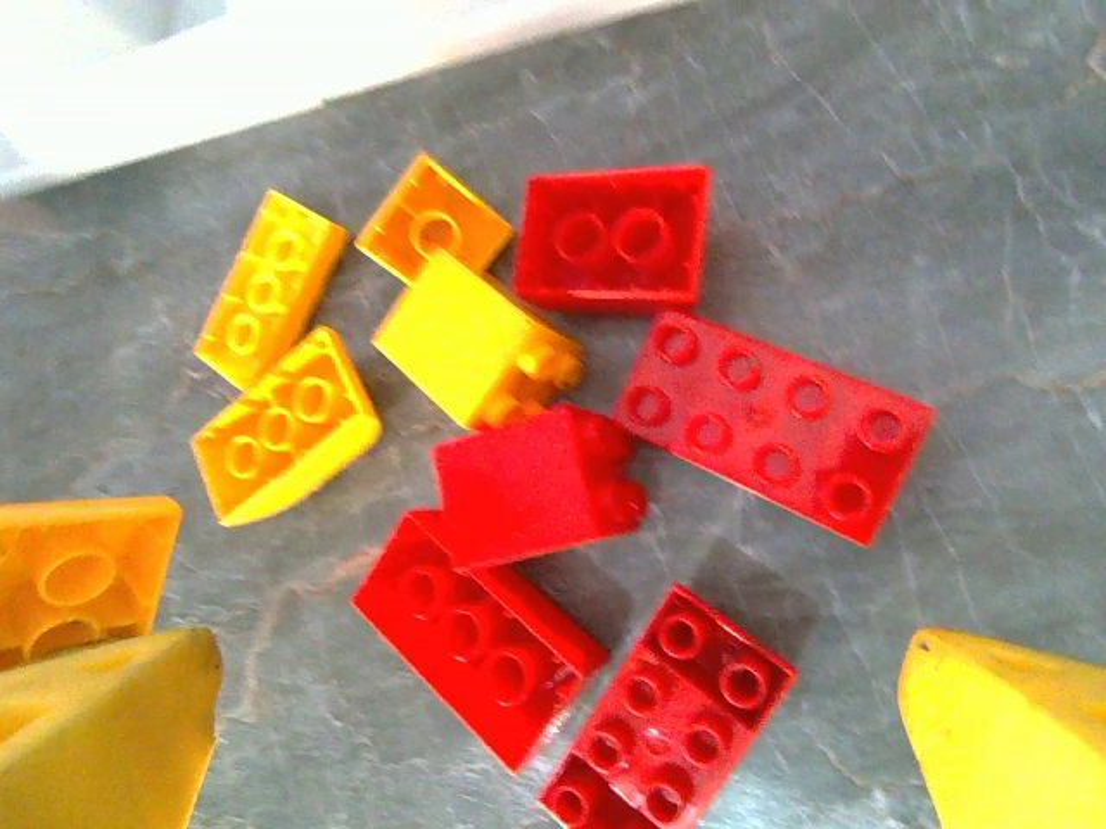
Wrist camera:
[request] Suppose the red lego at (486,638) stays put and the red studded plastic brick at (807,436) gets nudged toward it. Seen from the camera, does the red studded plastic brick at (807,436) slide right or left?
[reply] left
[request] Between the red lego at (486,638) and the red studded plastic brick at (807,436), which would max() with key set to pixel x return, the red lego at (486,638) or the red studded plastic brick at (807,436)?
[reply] the red studded plastic brick
